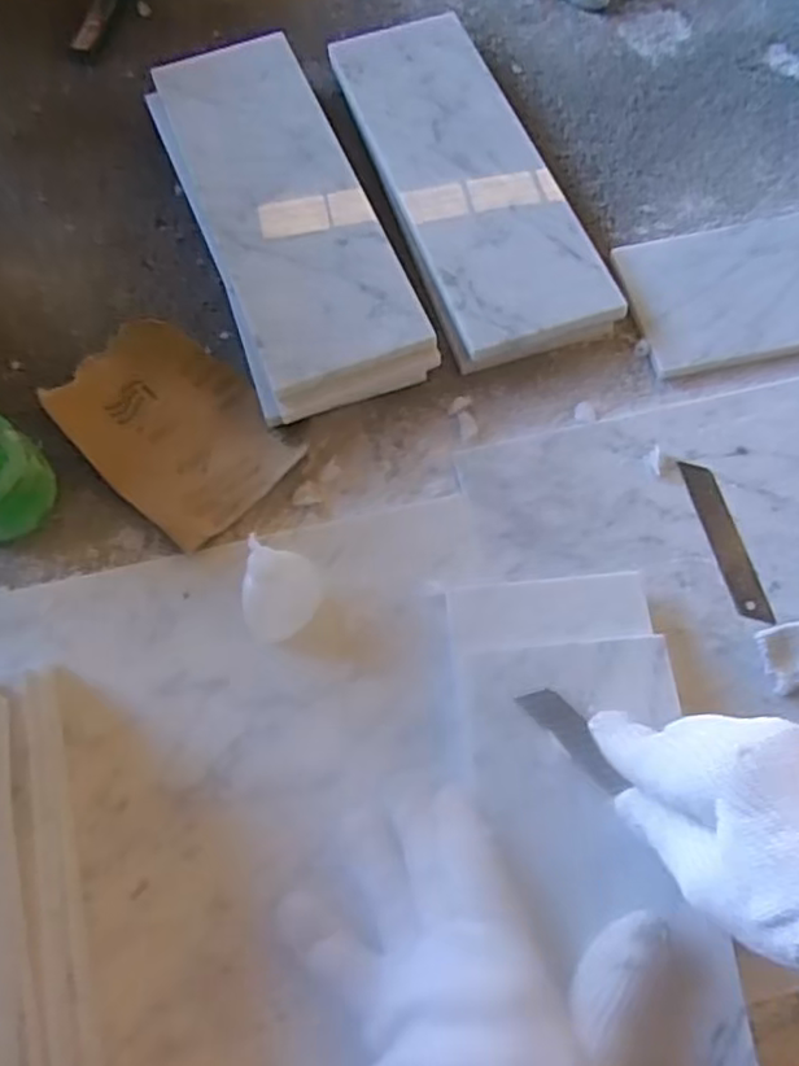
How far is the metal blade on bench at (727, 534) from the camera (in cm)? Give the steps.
Endpoints: (691, 463), (760, 622)
Actual size ≈ 9.6 cm
Size in the image = √((760 − 691)² + (622 − 463)²) = 173 px
Focal length ≈ 810 px
Depth = focal length × actual size ÷ size in the image = 810 × 9.6 ÷ 173 = 44.9 cm
